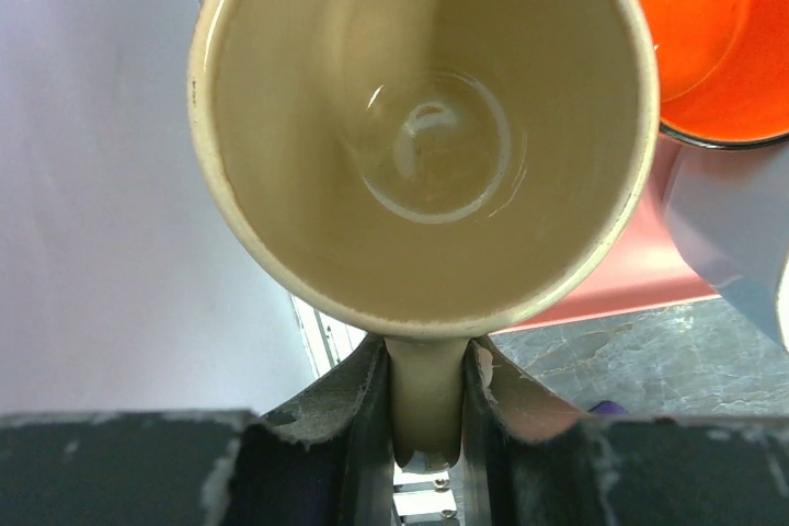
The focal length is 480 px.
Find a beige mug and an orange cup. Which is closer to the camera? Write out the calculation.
Beige mug: pixel (424, 130), depth ≈ 13.9 cm
Orange cup: pixel (769, 63), depth ≈ 17.7 cm
Compare the depths: 13.9 < 17.7
Answer: beige mug
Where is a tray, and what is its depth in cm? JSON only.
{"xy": [640, 279], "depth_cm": 24.6}
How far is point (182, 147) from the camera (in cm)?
21.6
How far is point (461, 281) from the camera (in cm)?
10.4
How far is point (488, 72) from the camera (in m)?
0.128
